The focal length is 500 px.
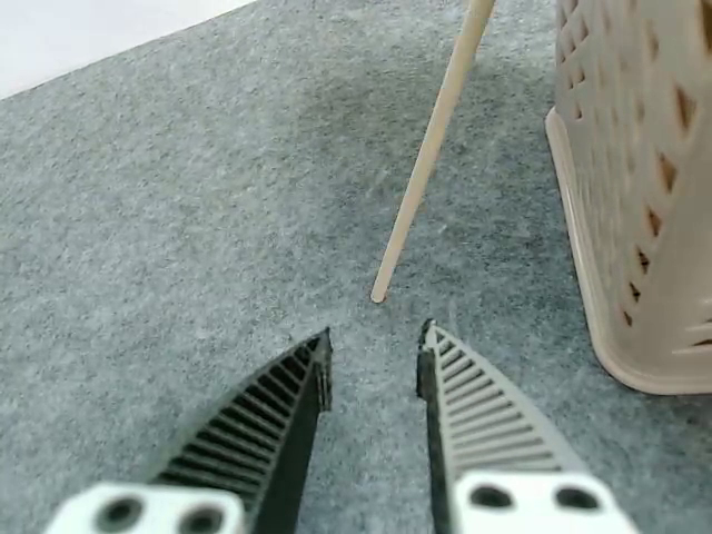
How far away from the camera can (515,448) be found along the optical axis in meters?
0.087

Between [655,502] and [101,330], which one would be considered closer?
[655,502]

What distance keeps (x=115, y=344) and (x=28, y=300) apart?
74 millimetres

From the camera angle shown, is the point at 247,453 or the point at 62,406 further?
the point at 62,406

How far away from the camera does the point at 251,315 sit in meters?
0.220

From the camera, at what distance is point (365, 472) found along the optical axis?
0.170 m

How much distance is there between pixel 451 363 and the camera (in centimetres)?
11.3

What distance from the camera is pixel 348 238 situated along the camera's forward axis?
22.7 cm

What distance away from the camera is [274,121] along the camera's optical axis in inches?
11.40

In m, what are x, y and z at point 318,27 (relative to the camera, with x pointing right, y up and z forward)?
(-0.024, 0.157, 0.332)

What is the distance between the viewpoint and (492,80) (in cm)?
25.3

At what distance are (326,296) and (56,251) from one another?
6.80 inches

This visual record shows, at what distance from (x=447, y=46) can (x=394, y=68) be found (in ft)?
0.103

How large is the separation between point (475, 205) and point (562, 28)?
0.072 metres

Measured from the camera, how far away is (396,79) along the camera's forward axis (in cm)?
27.7

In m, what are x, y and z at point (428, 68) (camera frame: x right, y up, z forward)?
(0.040, 0.107, 0.273)

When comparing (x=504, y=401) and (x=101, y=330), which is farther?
(x=101, y=330)
